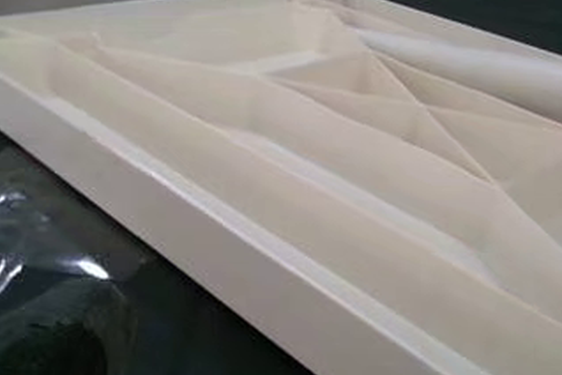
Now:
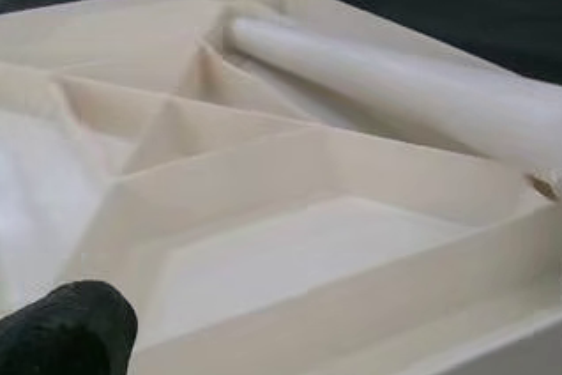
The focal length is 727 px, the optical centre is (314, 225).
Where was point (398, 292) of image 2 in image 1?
out of view
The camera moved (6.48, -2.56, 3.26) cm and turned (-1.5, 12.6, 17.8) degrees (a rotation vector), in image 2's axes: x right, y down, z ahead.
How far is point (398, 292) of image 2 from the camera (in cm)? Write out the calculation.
Same point in image 1: out of view, so can't triangulate
Estimated depth ≈ 21.5 cm
